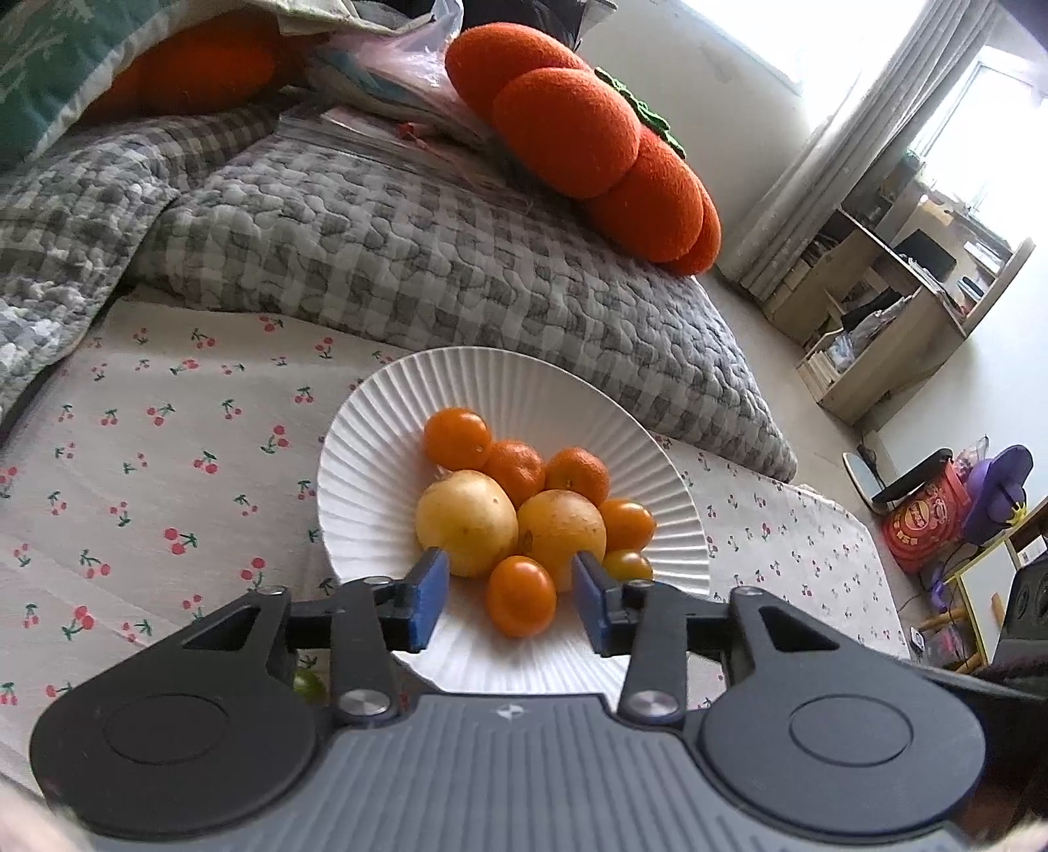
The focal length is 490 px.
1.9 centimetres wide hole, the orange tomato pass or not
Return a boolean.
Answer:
False
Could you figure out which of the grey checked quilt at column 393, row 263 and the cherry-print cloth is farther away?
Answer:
The grey checked quilt.
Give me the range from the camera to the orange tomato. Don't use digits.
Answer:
Twenty centimetres.
